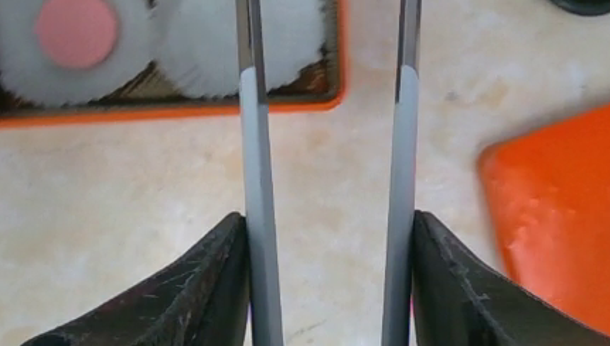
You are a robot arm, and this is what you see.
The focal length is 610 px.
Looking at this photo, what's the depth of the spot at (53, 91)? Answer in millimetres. 348
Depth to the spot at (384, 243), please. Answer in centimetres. 37.6
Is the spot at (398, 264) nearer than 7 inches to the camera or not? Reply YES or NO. YES
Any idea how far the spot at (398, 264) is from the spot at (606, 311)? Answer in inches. 12.0
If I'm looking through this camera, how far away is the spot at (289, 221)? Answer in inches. 14.7
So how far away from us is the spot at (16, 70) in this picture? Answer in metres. 0.347
